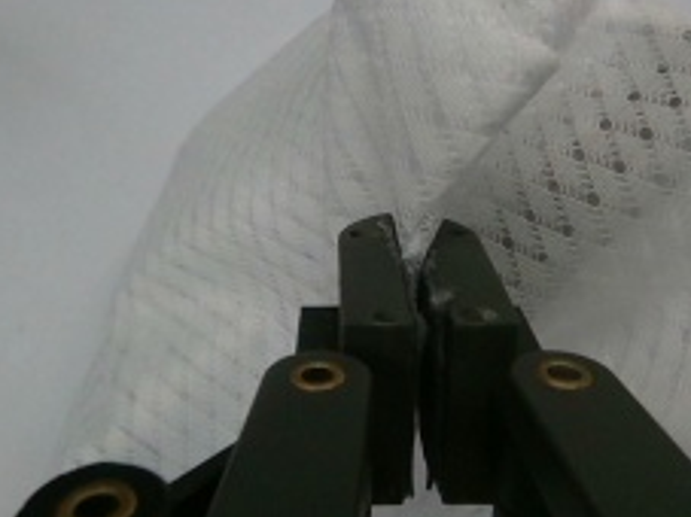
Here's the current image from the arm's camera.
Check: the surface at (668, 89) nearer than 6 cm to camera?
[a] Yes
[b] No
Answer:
[b] No
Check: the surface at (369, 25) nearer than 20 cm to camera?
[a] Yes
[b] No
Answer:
[a] Yes
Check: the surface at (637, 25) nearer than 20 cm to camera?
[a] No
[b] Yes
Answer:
[b] Yes
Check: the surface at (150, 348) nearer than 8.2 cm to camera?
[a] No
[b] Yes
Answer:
[a] No
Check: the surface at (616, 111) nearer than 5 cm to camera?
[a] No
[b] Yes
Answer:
[a] No
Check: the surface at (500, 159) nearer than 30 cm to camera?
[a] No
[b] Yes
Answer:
[b] Yes
